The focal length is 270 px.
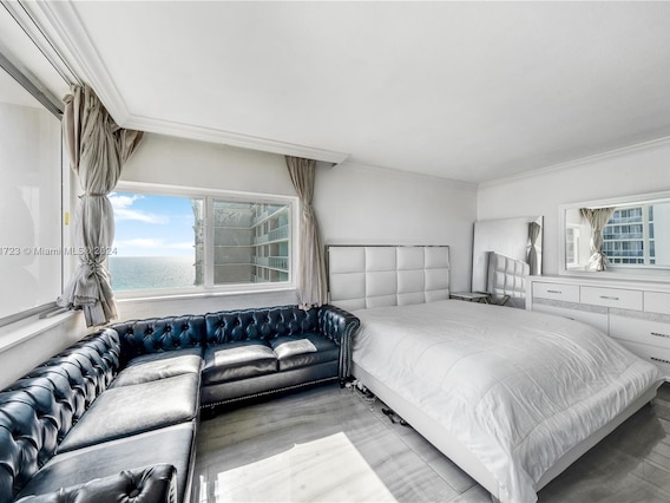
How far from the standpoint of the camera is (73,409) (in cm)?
153

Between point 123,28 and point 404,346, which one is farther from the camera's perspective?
point 404,346

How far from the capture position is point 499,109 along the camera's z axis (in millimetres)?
2150

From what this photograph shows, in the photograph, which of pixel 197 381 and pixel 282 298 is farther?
pixel 282 298

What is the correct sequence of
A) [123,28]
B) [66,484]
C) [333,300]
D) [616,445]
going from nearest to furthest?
[66,484] < [123,28] < [616,445] < [333,300]

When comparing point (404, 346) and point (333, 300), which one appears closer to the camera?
point (404, 346)

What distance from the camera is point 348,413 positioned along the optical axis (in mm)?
2270

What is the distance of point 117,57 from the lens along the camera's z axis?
165 centimetres

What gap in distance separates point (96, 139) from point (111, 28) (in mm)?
1133

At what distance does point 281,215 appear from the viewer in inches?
135

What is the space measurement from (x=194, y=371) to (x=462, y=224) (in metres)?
4.36

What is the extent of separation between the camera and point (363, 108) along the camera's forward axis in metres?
2.16

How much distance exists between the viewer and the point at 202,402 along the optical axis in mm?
2180

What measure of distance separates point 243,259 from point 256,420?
168 centimetres

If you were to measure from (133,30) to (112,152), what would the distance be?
4.20ft

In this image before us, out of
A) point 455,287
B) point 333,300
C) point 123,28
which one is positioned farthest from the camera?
point 455,287

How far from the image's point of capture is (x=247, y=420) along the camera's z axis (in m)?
2.21

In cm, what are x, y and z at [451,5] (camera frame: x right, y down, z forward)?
(54, -114, 123)

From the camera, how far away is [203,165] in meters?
2.90

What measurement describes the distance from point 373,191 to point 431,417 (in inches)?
112

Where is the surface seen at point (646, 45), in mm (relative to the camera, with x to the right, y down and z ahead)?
(1742, -1146, 1435)

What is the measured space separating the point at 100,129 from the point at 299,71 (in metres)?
1.75

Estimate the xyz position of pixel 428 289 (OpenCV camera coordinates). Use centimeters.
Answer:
(146, 59, 409)
